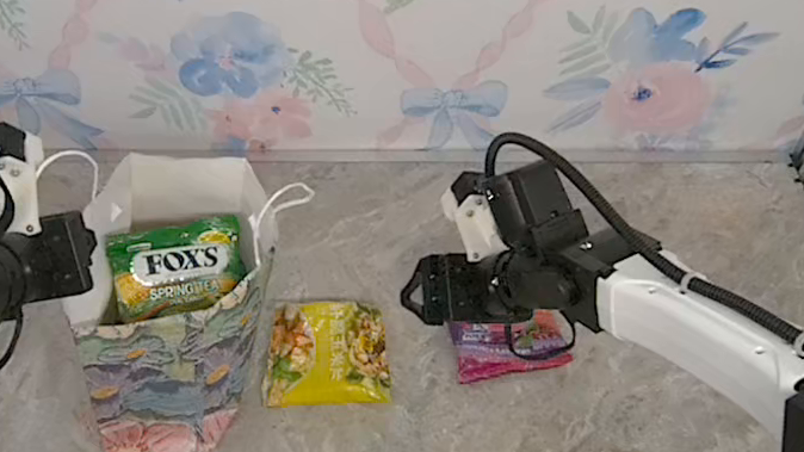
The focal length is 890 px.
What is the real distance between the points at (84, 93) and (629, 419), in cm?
79.7
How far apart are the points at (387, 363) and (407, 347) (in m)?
0.053
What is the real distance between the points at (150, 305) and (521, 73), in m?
0.599
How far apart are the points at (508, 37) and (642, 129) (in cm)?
26.3
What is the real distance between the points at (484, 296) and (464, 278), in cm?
3.0
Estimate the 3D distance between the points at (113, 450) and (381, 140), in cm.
56.6
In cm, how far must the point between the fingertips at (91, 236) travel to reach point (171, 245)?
8.2
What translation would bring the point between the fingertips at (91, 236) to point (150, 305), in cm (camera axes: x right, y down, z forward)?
4.9, 6.5, 2.7
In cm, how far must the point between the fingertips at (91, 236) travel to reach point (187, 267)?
9.9
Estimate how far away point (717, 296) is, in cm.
60.0
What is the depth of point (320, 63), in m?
1.159
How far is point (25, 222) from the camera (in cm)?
71.7
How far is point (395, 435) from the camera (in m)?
0.969
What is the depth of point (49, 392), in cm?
99.9
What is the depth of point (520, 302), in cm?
79.0
